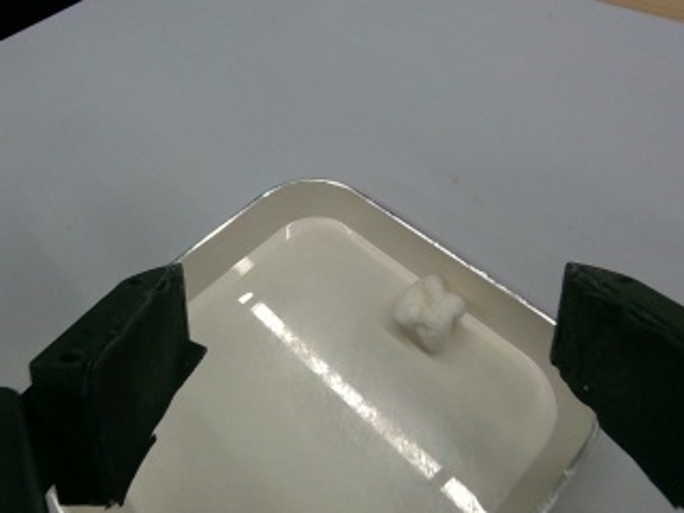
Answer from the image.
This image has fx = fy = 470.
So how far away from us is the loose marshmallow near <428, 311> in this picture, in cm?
16.1 centimeters
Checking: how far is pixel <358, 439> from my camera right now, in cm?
15.4 centimeters
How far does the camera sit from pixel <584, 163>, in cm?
21.5 centimeters
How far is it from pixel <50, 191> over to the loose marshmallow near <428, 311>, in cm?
22.0 centimeters
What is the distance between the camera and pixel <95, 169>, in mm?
259 millimeters
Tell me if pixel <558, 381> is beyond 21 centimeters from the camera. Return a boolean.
false
